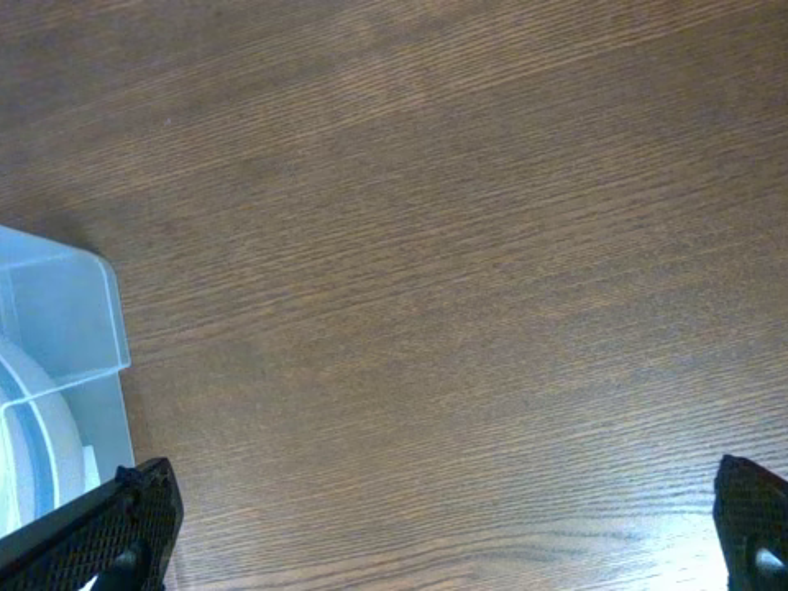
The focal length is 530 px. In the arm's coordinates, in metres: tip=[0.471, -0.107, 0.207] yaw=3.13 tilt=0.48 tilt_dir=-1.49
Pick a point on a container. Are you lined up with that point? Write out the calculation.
Container: pixel (22, 353)
Where the gripper would land: (454, 372)
Offset right in the image ~ -0.245 m
Offset up in the image ~ 0.009 m
Image right, in the arm's axes = (cos(yaw), sin(yaw)) = (cos(3.13), sin(3.13)) = (-1.000, 0.012)
Image up, in the arm's axes = (-sin(yaw), cos(yaw)) = (-0.012, -1.000)
Move = offset right * image right + offset up * image up = -0.245 * (-1.000, 0.012) + 0.009 * (-0.012, -1.000) = (0.245, -0.012) m
New position = tip + move = (0.471, -0.107) + (0.245, -0.012) = (0.716, -0.119) m
Distance to move = sqrt(0.245**2 + (-0.012)**2) = 0.245 m
Lined up (within 0.02 m)? 0.245 >= 0.02, so no
